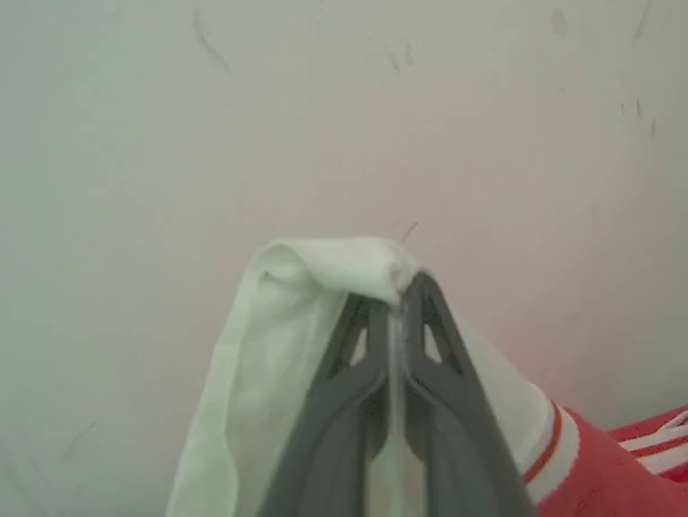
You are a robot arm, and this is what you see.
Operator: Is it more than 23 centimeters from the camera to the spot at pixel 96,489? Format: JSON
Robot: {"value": true}
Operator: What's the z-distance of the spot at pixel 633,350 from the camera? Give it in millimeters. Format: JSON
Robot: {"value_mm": 463}
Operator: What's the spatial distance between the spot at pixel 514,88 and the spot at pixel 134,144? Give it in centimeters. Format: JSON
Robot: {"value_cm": 21.7}
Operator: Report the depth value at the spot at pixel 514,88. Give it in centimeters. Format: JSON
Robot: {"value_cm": 32.9}
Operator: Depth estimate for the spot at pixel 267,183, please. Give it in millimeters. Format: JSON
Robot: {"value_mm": 321}
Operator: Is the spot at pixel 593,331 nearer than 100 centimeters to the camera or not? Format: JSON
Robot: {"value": true}
